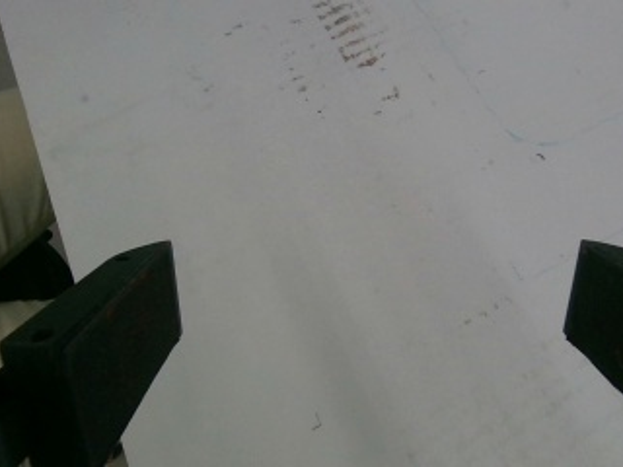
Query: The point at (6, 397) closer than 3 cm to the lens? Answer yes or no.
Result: No.
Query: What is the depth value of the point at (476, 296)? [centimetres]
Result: ~26.2 cm.
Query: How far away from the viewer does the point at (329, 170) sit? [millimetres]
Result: ~292 mm.
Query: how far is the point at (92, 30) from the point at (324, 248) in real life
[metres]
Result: ~0.252 m.
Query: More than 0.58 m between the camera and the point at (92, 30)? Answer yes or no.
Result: No.
